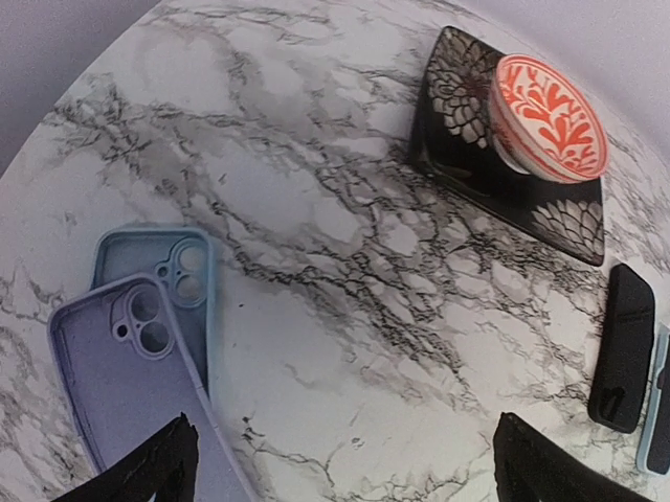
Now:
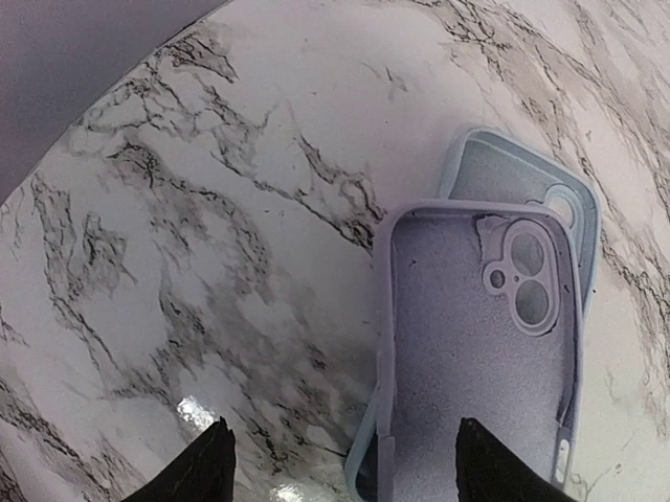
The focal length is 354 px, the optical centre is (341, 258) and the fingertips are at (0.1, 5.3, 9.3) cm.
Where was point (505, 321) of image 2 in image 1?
[133, 355]
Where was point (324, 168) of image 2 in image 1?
[42, 295]
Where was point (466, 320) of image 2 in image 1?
[109, 362]
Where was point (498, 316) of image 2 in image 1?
[128, 353]
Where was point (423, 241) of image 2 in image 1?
[76, 323]
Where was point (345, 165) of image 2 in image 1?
[52, 289]
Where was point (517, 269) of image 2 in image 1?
[138, 319]
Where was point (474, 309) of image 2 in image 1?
[112, 353]
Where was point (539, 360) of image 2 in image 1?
[168, 374]
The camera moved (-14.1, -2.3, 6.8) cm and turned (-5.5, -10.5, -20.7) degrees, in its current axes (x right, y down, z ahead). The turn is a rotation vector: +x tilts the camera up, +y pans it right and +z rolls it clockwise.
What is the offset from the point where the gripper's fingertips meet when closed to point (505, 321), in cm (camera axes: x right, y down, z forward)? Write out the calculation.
Match in image 1: (133, 355)
Lens distortion: too large to triangulate
Estimated depth ≈ 11.0 cm
Right of the camera ≈ 5.5 cm
Down from the camera ≈ 2.1 cm
Offset = (right, down, depth) - fingertips = (5.5, 2.1, 11.0) - (0.1, 5.3, 9.3) = (5.4, -3.2, 1.7) cm
Is that point where the fingertips would close? no
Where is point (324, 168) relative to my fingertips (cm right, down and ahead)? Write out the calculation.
Match in image 1: (42, 295)
Lens distortion: too large to triangulate
Estimated depth ≈ 12.7 cm
Right of the camera = (x - centre x) * depth / focal length = (324 - 341) * 12.7 / 354 = -0.6 cm
Down from the camera = (y - centre y) * depth / focal length = (168 - 258) * 12.7 / 354 = -3.2 cm
Offset = (right, down, depth) - fingertips = (-0.6, -3.2, 12.7) - (0.1, 5.3, 9.3) = (-0.7, -8.5, 3.4) cm
Is that point where the fingertips would close? no
